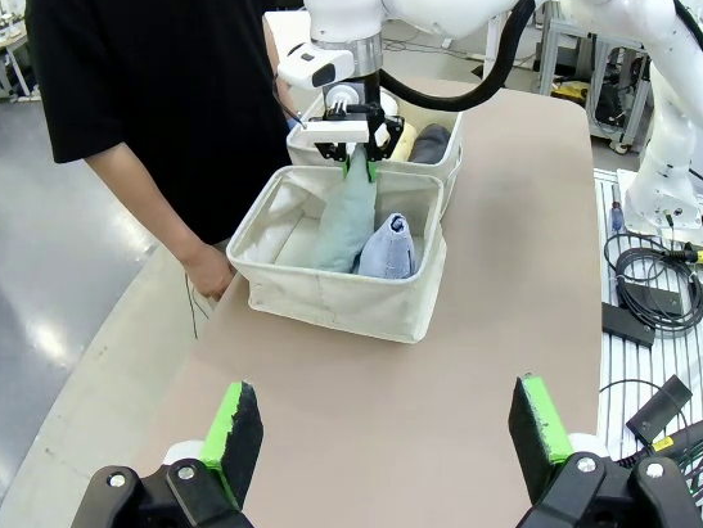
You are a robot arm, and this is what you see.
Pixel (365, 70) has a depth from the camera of 51.2 centimeters.
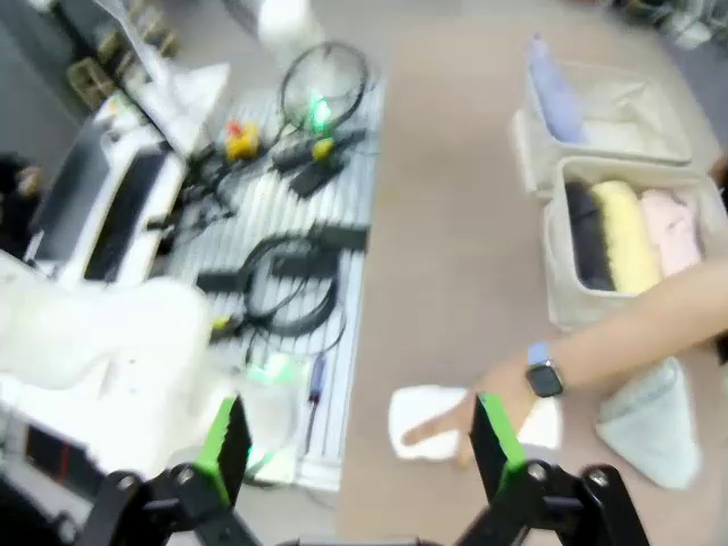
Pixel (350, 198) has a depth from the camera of 91.1 centimeters.
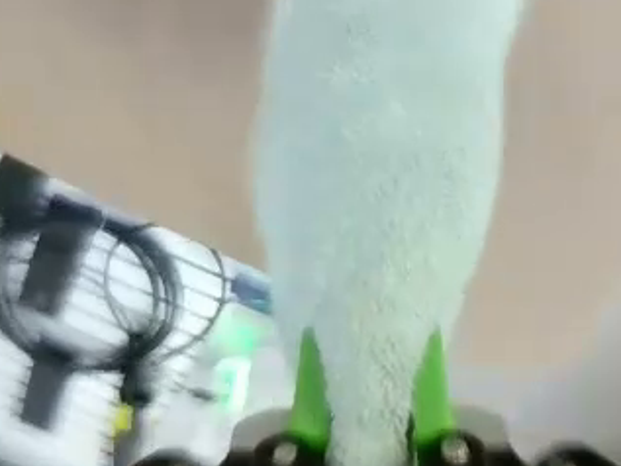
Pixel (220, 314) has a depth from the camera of 81.9 centimeters.
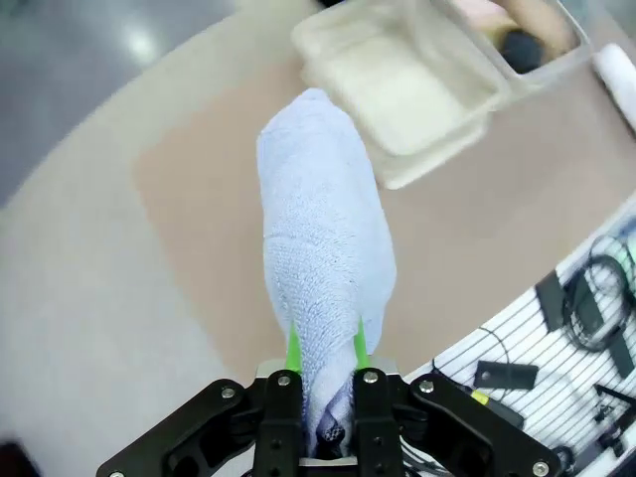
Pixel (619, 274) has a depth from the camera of 63.7 centimeters.
